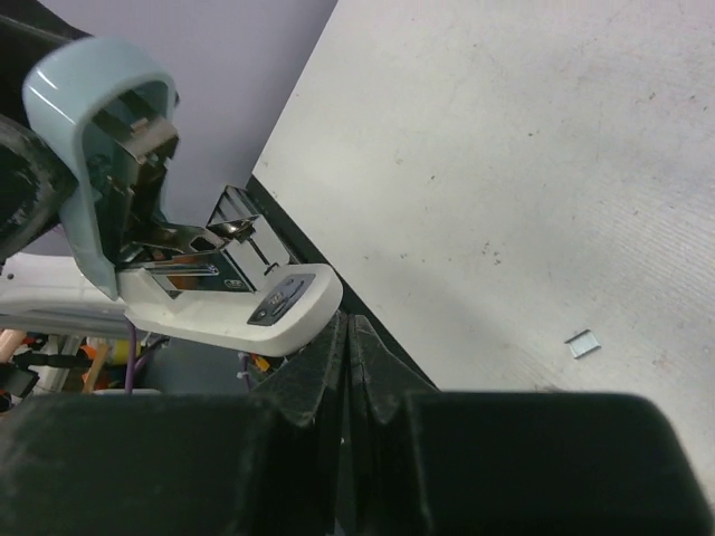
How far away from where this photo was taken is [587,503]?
2.9 cm

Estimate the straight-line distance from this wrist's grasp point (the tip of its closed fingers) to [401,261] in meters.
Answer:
0.284

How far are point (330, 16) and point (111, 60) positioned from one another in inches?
27.36

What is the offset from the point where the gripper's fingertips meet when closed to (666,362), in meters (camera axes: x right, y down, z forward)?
(0.188, 0.038, 0.110)

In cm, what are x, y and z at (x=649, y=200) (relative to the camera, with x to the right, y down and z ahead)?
(19.2, -4.3, 28.4)

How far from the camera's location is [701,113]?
0.897ft

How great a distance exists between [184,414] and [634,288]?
312 mm

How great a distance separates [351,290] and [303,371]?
1.240ft

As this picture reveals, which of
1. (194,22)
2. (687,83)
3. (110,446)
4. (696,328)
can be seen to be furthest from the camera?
(194,22)

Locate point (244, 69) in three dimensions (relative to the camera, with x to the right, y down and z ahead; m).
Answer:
(-0.170, -0.302, 0.670)

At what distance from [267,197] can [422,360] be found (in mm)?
369

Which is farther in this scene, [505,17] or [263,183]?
[263,183]

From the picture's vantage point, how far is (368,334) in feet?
0.389

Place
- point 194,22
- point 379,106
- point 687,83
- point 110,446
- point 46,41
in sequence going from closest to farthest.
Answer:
point 110,446
point 46,41
point 687,83
point 379,106
point 194,22

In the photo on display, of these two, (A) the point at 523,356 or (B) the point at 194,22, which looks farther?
(B) the point at 194,22

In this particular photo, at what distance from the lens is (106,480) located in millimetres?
30

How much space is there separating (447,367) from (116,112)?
319 mm

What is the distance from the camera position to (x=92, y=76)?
90 mm

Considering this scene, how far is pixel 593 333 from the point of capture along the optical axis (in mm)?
291

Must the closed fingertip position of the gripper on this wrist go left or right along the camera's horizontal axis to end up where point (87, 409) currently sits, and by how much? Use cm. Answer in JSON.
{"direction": "left", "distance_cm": 1.7}

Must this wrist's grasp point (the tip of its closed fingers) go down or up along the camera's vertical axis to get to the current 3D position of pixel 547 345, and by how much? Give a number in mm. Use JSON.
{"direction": "down", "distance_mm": 37}

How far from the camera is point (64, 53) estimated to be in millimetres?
89

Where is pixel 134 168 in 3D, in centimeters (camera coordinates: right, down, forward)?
(-5.2, -2.3, 10.3)

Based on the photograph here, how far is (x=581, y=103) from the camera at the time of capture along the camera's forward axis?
33.1cm

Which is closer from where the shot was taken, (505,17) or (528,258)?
(528,258)

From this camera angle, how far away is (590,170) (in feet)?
1.035

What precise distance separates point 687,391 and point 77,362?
90.9 cm
